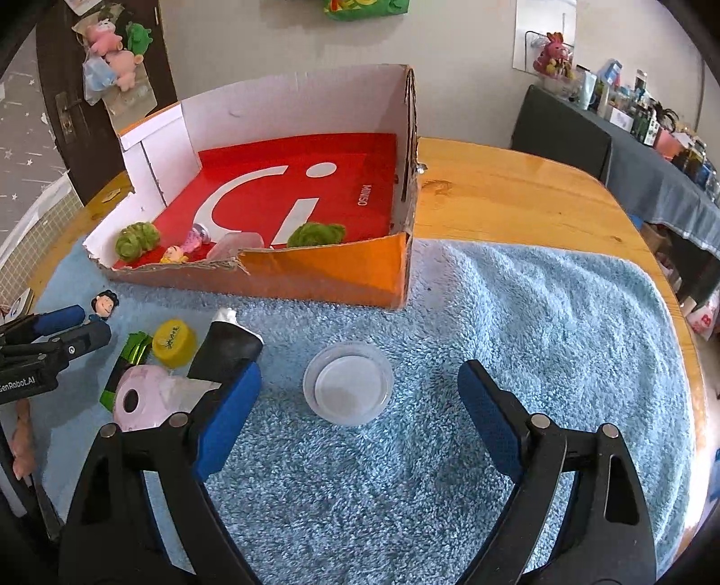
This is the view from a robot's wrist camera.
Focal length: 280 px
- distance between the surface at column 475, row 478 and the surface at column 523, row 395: 45 millimeters
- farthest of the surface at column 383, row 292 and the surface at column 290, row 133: The surface at column 290, row 133
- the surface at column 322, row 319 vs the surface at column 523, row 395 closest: The surface at column 523, row 395
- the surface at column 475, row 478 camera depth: 89 millimeters
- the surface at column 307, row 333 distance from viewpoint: 142 millimeters
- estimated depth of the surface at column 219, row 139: 263 millimeters
